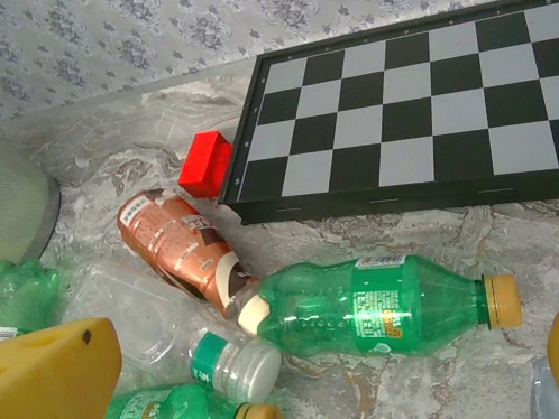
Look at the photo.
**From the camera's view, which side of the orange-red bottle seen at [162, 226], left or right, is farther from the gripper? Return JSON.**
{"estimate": "left"}

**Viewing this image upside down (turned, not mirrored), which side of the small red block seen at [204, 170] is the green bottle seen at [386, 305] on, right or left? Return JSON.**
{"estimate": "left"}

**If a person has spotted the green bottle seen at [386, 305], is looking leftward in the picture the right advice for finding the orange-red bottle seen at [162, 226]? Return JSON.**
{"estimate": "yes"}

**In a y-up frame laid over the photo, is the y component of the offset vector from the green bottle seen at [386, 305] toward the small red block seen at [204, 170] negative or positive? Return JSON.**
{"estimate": "positive"}

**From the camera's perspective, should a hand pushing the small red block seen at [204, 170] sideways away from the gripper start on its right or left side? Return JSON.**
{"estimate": "right"}

